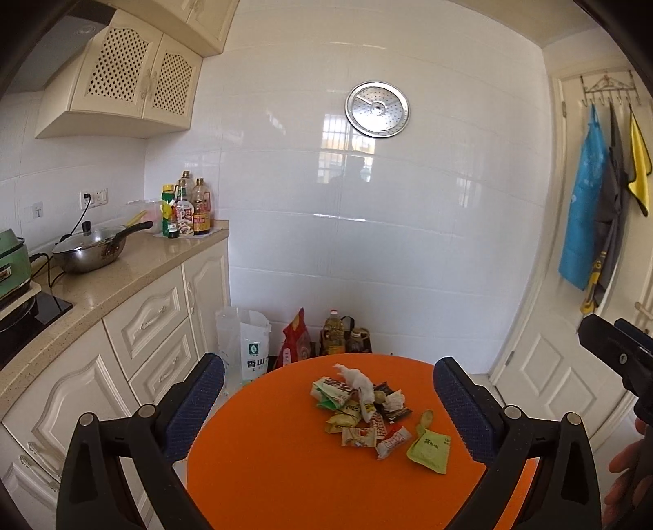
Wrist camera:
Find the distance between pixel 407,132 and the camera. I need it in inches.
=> 42.0 in.
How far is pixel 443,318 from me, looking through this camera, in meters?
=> 1.394 m.
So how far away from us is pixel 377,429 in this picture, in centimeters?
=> 35.7 cm.
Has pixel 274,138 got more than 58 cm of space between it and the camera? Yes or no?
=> Yes.
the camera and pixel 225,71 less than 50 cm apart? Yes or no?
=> No.
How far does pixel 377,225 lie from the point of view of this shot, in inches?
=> 48.6 in.
